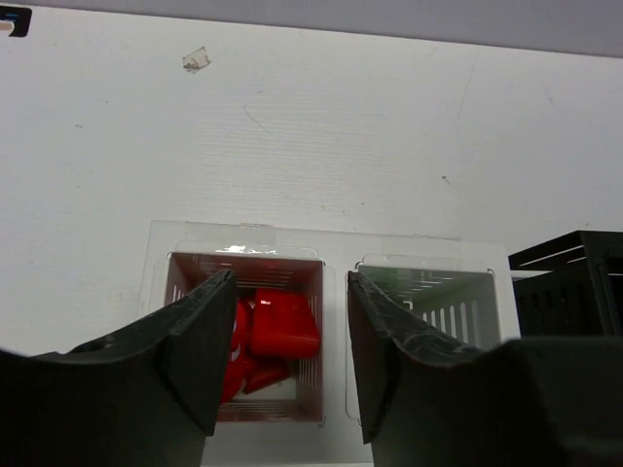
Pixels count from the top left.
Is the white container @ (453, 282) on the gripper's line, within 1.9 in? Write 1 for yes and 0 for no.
0
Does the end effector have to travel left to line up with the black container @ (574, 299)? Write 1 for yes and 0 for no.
0
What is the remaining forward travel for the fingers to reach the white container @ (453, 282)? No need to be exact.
0.04 m.
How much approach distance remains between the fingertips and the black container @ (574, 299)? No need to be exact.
0.03 m.
